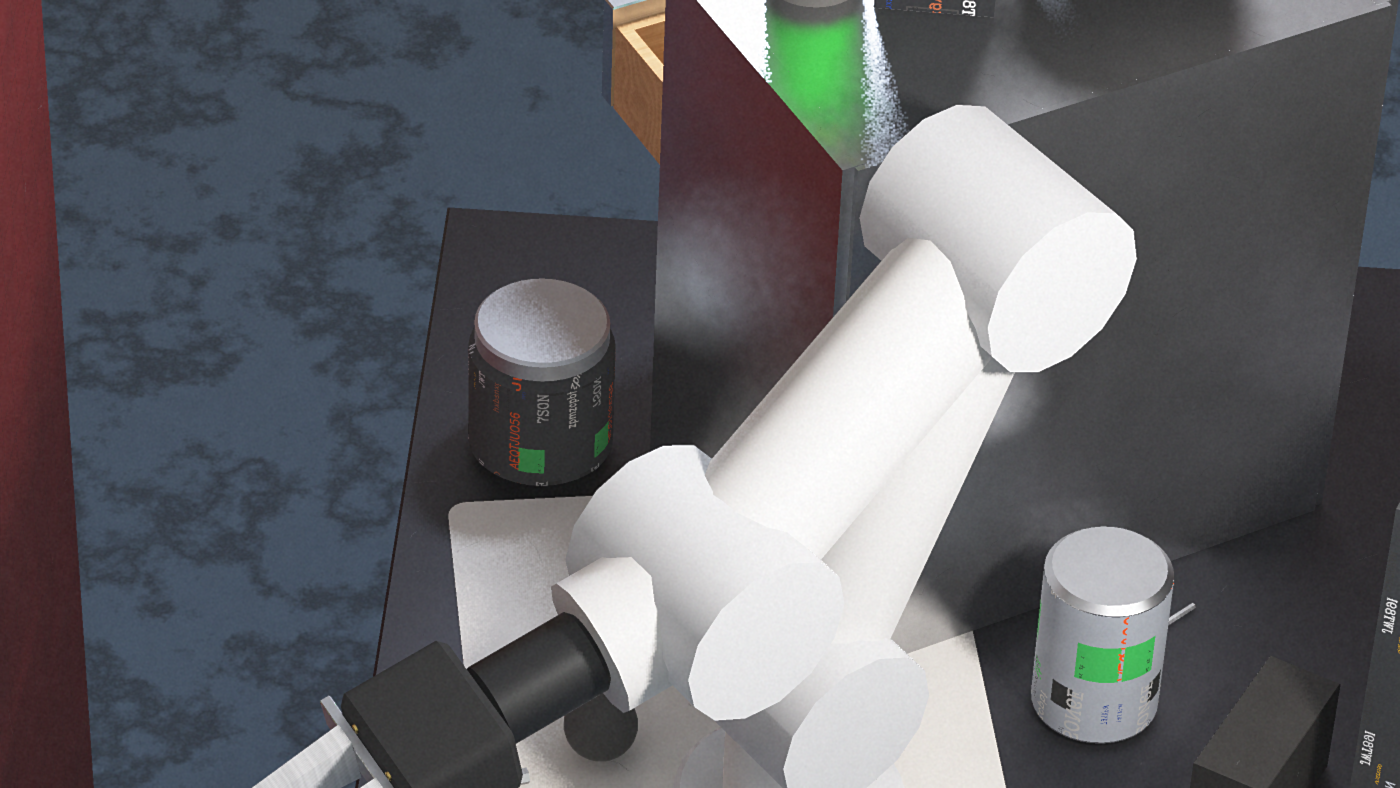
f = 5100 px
Depth to the can located at (1101, 634), please. No need to be exact. Answer: roughly 289 cm
Measure the straight-line distance from the can located at (1101, 634) to pixel (1355, 212). No need to be exact. Answer: roughly 29 cm
What's the z-distance of the jar located at (541, 382) from the camera? No need to be exact. Answer: roughly 304 cm
how far away is the jar located at (541, 382) from the ball located at (600, 730)
No need to be exact. Answer: roughly 25 cm
